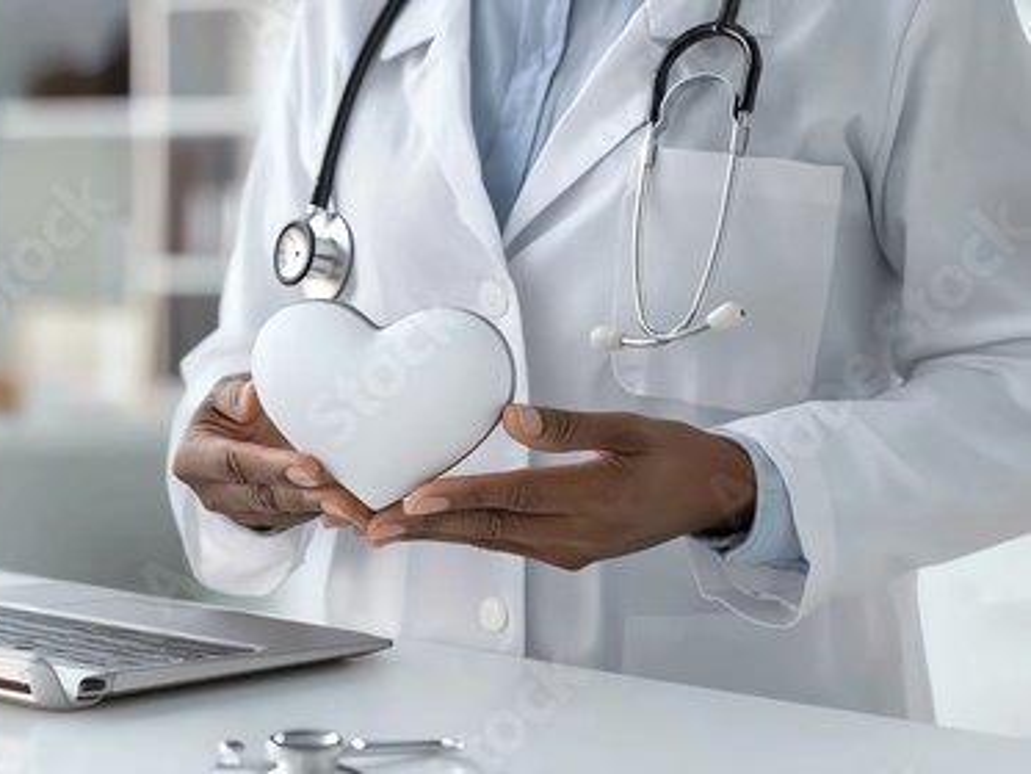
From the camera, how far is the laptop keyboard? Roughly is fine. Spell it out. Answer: One hundred thirty-six centimetres
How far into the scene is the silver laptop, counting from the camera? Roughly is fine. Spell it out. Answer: One hundred thirty-four centimetres
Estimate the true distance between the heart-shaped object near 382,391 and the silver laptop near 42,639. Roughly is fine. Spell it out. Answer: Nineteen centimetres
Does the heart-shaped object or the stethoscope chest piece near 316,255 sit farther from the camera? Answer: The stethoscope chest piece
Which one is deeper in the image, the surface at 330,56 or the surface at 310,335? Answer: The surface at 330,56
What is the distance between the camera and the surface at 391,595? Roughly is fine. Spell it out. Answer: One hundred fifty-nine centimetres
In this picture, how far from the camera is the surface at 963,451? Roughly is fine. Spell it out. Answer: One hundred forty-seven centimetres
